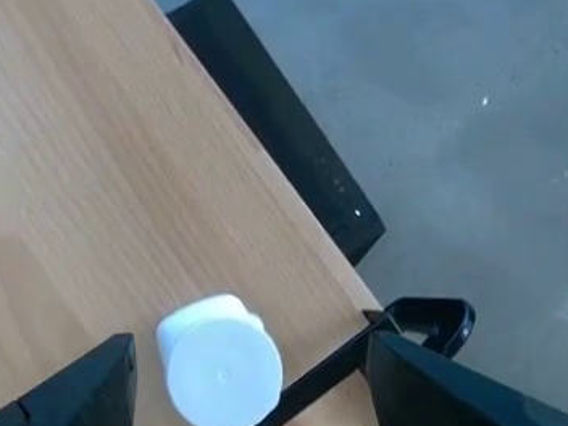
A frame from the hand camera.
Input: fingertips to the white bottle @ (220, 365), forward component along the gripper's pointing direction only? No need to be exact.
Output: About 2 in.
